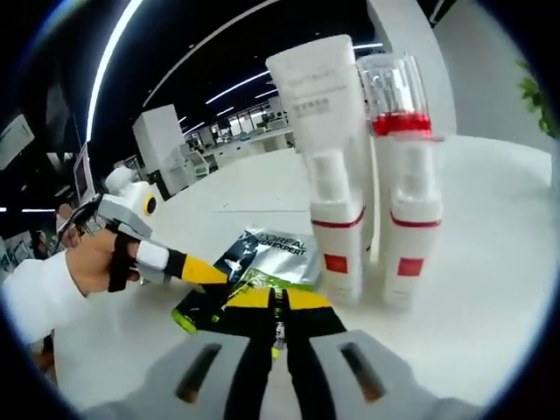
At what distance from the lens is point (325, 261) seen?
0.358ft

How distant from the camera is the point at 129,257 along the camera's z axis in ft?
0.427

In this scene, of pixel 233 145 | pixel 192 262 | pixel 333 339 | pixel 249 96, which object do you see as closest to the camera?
pixel 333 339

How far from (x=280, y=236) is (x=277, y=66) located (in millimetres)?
194

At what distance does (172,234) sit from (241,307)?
0.337 metres

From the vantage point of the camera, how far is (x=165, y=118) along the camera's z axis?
3549mm

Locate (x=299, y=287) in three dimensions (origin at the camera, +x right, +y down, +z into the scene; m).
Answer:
(0.019, 0.073, 0.158)

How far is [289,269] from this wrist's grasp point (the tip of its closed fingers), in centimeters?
5.6

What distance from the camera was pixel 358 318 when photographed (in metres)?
0.113

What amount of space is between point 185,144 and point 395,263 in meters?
4.200

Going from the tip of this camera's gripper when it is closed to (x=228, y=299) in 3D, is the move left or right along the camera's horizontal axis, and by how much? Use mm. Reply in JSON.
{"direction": "left", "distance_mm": 60}

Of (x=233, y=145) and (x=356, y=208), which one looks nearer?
(x=356, y=208)

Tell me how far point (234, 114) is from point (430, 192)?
5.334 metres

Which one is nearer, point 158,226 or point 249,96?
point 158,226

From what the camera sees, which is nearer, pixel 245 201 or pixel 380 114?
pixel 380 114

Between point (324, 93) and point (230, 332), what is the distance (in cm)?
13.2

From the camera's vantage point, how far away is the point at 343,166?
84 millimetres

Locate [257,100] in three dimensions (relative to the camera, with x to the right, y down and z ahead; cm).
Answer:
(-58.3, -293.9, 435.1)

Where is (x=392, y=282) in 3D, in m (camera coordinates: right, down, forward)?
(0.072, 0.047, 0.094)

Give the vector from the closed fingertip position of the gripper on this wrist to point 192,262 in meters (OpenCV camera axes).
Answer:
(-0.095, -0.003, 0.031)

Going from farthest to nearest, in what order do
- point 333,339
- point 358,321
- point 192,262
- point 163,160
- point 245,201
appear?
point 163,160
point 245,201
point 192,262
point 358,321
point 333,339

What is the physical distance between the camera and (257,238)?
24.2 cm

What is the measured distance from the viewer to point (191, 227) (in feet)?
1.165

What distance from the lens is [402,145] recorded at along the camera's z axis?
69 millimetres

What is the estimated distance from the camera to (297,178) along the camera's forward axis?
1.403 feet

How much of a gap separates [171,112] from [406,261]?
16.901 feet

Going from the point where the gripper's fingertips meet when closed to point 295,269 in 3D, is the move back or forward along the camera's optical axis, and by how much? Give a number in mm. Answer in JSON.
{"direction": "forward", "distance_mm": 52}
